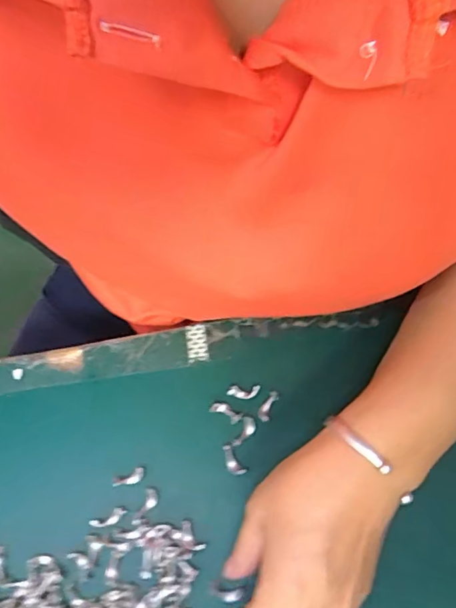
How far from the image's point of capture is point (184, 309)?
31.2cm

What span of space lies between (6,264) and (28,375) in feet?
2.847

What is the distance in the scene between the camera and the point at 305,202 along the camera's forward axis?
8.39 inches

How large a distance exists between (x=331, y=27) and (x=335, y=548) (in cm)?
21.8

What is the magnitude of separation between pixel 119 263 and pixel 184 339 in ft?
0.278

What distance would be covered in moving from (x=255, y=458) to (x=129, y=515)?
0.087 m

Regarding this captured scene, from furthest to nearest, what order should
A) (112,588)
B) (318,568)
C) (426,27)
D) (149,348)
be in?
(149,348), (112,588), (318,568), (426,27)

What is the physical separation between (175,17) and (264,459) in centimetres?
25.1

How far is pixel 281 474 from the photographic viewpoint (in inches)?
9.76

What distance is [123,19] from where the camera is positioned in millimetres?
143

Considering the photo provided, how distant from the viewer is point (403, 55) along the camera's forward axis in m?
0.143

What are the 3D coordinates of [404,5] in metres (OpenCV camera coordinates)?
(0.051, -0.087, 0.136)

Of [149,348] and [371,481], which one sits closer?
[371,481]

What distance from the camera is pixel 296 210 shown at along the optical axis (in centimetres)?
21.7

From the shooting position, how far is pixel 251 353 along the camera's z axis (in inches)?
13.10

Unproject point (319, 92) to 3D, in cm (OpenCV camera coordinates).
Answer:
(3.3, -7.6, 16.9)

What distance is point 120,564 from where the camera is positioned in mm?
284

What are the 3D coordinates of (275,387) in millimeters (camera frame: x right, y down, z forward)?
(33, 57, 321)

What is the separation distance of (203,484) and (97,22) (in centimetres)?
25.8

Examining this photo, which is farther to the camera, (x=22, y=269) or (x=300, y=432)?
(x=22, y=269)

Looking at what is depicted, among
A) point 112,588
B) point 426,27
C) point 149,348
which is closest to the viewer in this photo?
point 426,27

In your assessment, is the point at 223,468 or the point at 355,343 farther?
the point at 355,343

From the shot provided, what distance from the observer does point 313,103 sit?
0.569ft
